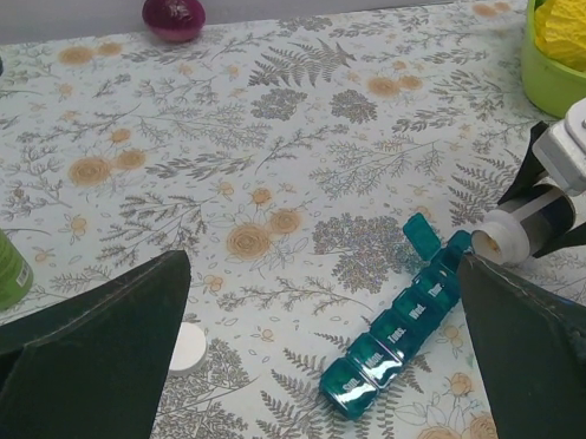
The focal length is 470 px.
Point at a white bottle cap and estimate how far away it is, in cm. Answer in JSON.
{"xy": [188, 347], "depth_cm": 35.4}
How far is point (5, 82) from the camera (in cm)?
53.1
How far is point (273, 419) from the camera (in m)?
0.339
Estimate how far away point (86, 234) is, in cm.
41.8
